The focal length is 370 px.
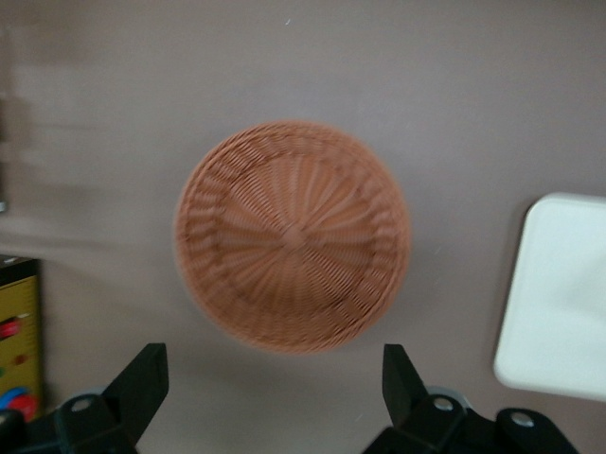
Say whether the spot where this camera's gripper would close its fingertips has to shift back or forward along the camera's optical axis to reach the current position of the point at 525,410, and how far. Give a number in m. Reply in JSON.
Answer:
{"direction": "back", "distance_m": 0.065}

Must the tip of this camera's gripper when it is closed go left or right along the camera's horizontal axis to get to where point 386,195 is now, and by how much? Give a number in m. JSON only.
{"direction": "right", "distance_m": 0.110}

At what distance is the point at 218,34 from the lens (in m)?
0.48

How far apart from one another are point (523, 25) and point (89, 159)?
596mm

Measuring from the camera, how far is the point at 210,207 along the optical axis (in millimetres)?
492

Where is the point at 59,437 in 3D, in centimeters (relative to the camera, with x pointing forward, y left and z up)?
(9.2, 6.2, -5.2)

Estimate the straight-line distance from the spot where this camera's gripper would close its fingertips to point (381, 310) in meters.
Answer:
0.31

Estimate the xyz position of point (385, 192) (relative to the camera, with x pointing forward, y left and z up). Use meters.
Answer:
(0.444, -0.097, 0.048)

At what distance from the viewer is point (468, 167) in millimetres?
477

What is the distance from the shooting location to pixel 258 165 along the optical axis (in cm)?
48.8

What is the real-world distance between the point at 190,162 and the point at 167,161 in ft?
0.11

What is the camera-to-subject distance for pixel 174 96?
0.49 meters

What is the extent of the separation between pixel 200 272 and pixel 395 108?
0.34 metres

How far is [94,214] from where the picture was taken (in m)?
0.53

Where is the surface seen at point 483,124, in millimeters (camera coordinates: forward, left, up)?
(467, -227, 138)

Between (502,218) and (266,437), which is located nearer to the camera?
(502,218)

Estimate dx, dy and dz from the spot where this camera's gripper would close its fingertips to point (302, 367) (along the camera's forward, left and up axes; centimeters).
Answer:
(37.5, -0.8, -14.7)

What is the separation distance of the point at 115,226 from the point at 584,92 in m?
0.65

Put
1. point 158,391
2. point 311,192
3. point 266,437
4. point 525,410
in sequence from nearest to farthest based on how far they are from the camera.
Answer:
point 525,410 → point 158,391 → point 311,192 → point 266,437

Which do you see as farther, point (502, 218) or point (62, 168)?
point (62, 168)

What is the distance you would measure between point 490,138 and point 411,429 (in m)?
0.47

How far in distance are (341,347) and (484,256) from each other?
0.23 m

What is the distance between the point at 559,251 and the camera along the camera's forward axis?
0.48 m

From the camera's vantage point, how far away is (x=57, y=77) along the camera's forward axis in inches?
19.87

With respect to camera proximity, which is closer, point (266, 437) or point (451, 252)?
point (451, 252)

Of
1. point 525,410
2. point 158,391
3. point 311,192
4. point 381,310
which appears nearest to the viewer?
point 525,410

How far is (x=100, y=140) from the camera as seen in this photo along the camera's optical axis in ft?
1.68
